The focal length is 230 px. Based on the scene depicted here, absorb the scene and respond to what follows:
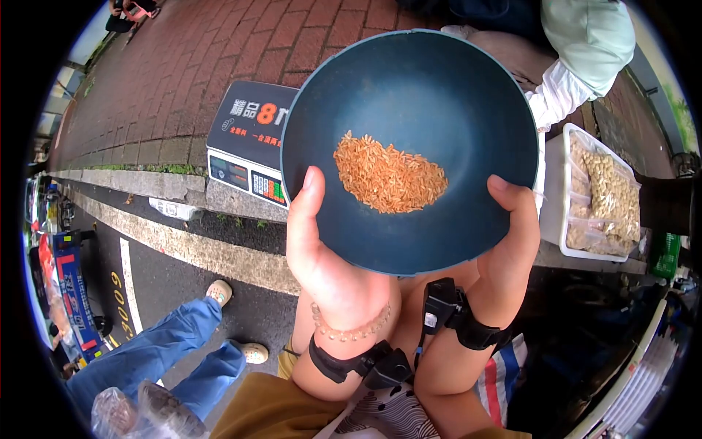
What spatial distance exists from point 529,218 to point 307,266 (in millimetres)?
134

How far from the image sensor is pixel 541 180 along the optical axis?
440 millimetres

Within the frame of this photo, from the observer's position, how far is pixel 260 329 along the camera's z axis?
828 millimetres

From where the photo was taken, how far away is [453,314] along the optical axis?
7.69 inches

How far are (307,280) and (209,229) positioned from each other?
3.118 ft

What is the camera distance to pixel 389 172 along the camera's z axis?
18.2cm

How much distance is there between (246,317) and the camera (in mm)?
830

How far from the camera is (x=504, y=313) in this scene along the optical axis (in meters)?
0.156

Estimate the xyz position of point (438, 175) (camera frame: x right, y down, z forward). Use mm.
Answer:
(61, -44, 183)

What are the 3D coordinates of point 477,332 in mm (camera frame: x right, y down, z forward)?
(105, 100, 177)

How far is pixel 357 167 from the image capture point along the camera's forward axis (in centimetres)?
18.1

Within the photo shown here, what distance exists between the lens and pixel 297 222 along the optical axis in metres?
0.120

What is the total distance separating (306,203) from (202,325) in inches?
34.77

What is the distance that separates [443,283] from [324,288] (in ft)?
0.414

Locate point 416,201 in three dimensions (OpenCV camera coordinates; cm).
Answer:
(4.4, -2.2, 19.5)

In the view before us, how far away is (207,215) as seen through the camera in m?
0.805
